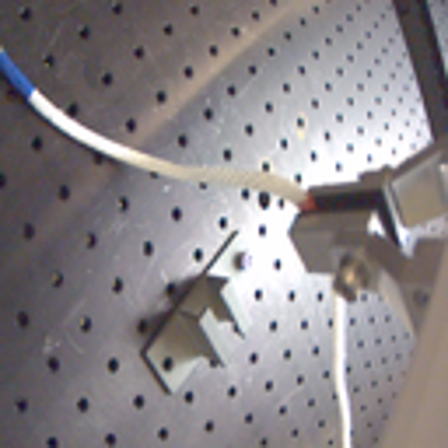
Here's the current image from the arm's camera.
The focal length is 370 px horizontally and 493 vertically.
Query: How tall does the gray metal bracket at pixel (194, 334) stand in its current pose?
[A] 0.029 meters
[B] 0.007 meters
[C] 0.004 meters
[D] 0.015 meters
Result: [A] 0.029 meters
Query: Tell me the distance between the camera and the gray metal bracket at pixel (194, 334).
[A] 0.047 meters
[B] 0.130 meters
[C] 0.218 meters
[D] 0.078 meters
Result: [C] 0.218 meters
